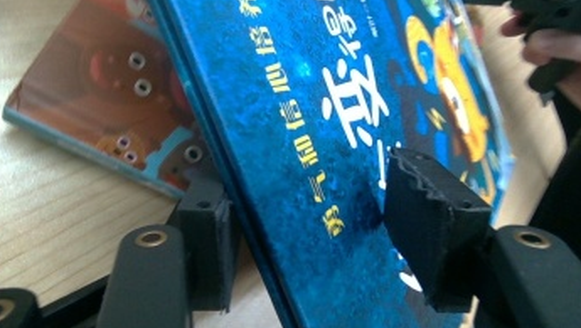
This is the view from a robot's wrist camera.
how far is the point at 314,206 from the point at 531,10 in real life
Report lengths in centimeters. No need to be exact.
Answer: approximately 28cm
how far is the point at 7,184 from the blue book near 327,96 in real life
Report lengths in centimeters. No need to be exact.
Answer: approximately 11cm
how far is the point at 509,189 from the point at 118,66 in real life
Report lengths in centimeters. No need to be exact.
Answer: approximately 36cm
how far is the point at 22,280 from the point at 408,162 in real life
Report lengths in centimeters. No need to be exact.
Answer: approximately 12cm
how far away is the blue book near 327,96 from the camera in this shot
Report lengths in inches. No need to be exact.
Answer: approximately 4in
